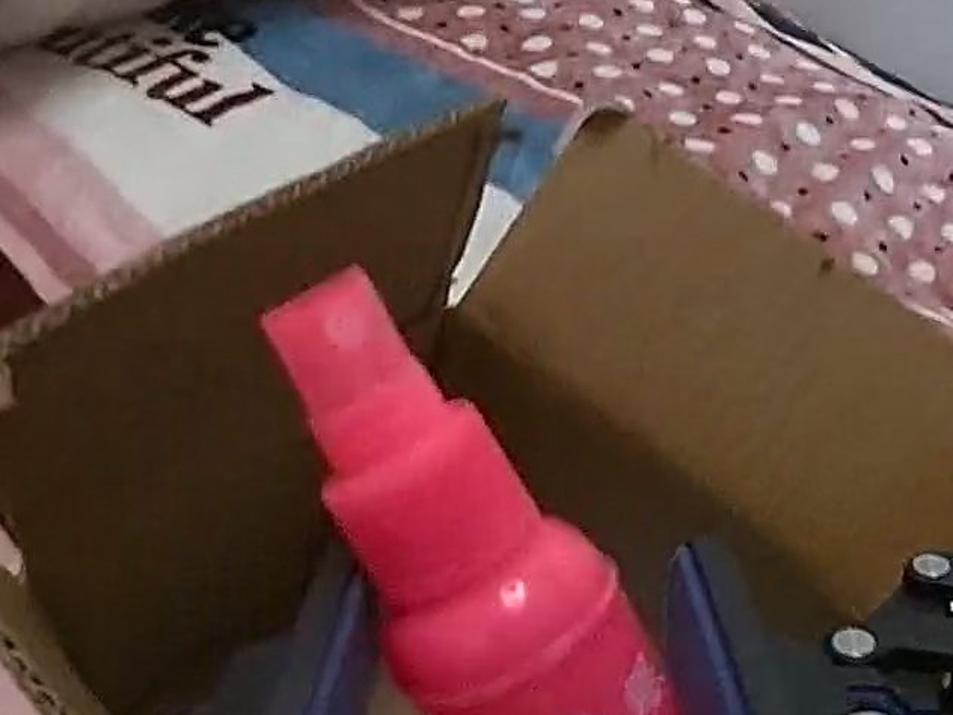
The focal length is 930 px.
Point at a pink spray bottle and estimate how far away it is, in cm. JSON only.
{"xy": [510, 634], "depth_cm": 10.0}
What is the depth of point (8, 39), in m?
0.477
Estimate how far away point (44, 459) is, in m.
0.148
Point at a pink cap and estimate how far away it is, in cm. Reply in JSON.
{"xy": [425, 498], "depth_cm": 10.0}
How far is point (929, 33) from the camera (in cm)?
168.9
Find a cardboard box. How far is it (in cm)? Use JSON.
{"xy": [677, 368], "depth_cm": 22.9}
